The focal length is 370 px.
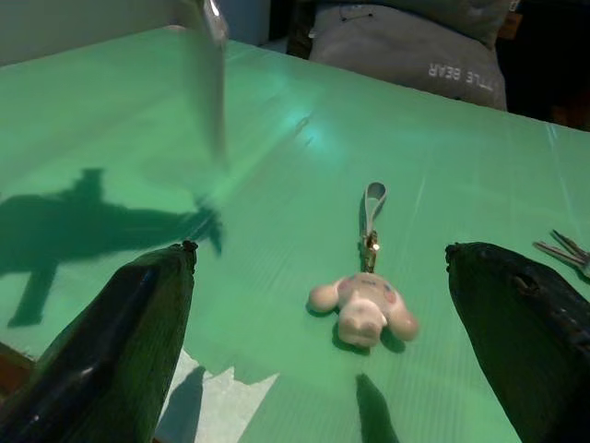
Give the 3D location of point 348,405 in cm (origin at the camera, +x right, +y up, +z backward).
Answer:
(2.4, -8.3, -16.6)

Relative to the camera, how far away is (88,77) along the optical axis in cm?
39.0

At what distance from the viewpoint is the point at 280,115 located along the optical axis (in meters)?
0.378

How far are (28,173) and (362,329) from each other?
0.246 metres

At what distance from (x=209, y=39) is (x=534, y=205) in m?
0.285

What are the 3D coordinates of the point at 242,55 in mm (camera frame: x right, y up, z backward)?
(-69, 216, -501)

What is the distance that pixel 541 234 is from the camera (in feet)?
0.896

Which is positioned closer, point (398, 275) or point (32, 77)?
point (398, 275)

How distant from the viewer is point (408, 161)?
0.336m

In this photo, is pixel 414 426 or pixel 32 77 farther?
pixel 32 77

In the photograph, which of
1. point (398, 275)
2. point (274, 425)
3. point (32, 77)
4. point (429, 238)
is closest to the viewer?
point (274, 425)

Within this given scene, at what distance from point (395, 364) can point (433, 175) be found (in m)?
0.188

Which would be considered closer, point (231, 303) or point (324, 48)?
point (231, 303)

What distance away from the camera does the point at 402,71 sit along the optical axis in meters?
0.698

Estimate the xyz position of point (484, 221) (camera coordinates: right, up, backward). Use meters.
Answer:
(0.141, -0.002, -0.279)

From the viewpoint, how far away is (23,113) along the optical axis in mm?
320

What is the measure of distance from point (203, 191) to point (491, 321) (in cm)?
21.9

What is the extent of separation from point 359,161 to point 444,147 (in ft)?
0.326

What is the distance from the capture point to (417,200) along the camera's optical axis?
29.0 cm

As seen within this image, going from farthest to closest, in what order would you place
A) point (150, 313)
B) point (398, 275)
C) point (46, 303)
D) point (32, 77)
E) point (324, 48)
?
point (324, 48), point (32, 77), point (398, 275), point (46, 303), point (150, 313)

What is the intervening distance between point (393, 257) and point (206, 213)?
12.5cm

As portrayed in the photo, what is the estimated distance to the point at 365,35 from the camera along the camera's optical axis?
712 mm

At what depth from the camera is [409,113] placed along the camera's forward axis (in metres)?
0.421
